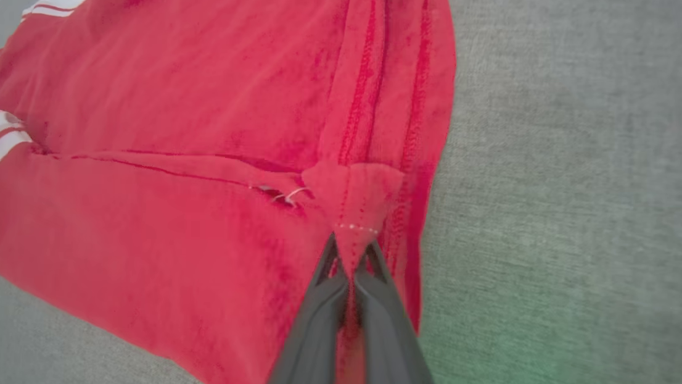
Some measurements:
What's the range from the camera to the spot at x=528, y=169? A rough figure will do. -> Around 11 cm
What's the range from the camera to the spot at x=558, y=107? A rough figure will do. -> Around 12 cm
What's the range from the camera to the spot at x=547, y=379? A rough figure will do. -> Around 10 cm
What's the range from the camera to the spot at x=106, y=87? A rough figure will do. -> Around 21 cm
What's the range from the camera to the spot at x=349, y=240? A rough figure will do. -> Around 9 cm
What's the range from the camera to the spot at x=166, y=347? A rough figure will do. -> Around 14 cm
